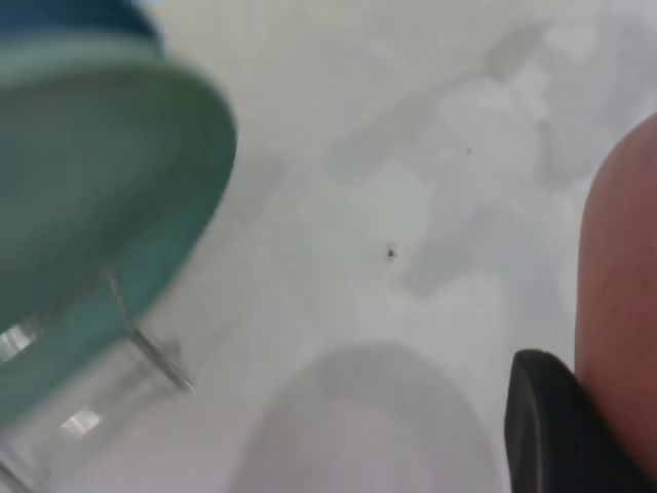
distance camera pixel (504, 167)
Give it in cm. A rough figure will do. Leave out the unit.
45

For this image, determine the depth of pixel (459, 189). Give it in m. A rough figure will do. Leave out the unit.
0.43

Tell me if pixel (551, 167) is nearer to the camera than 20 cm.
No

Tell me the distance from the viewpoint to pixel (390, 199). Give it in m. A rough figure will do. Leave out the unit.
0.41

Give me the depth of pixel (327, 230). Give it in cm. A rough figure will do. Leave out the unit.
39

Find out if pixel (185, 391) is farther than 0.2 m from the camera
Yes

